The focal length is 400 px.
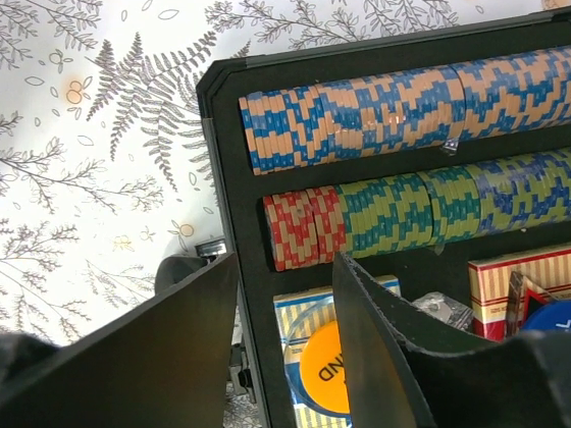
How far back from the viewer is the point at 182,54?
0.798ft

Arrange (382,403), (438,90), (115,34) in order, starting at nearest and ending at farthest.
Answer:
(382,403) → (438,90) → (115,34)

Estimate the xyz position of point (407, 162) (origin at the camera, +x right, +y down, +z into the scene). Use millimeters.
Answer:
(63, -27, 205)

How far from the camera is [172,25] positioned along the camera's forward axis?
0.241m

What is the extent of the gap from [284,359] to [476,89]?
0.530 ft

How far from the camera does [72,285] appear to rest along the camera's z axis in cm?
25.9

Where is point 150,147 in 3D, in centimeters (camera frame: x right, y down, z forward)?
(-8.4, -4.2, 25.0)

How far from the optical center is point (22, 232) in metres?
0.254

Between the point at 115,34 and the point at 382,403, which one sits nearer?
the point at 382,403

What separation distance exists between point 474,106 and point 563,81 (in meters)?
0.045

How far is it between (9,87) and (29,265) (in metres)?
0.111

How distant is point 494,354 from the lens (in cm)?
3.8

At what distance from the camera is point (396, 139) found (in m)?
0.191

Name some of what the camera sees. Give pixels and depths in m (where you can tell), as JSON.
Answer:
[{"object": "yellow disc", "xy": [322, 368], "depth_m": 0.194}, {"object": "blue card deck", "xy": [289, 317], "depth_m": 0.204}, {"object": "small clear plastic bag", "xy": [439, 307]}, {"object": "red deck", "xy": [531, 277], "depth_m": 0.207}, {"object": "blue disc", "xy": [567, 317], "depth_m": 0.196}, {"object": "case", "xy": [220, 154], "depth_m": 0.201}]

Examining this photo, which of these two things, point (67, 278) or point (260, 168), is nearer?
point (260, 168)

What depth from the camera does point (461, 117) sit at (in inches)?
7.39

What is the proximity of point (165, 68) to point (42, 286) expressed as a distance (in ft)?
0.528

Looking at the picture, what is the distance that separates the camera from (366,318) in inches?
3.35
